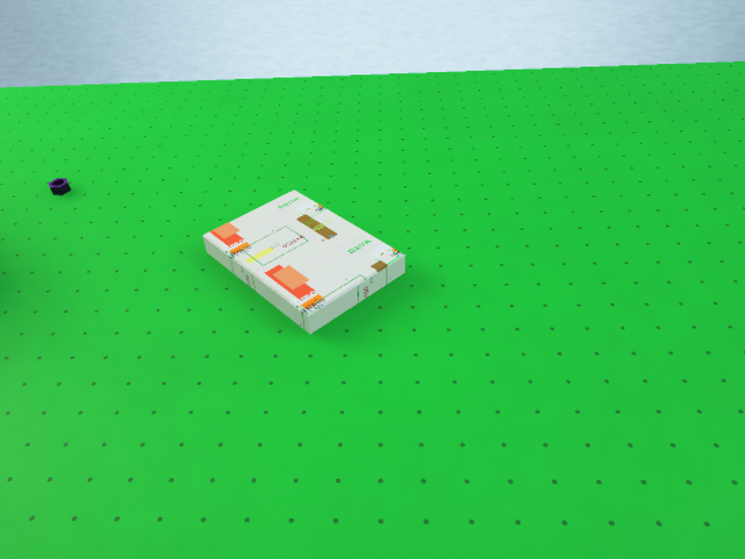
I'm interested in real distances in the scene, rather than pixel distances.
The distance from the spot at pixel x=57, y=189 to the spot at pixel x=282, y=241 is 15 cm.
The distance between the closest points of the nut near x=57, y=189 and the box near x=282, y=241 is 11 cm.
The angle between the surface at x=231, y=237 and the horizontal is 0 deg.
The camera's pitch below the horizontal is 40 deg.
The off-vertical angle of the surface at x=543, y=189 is 90 deg.
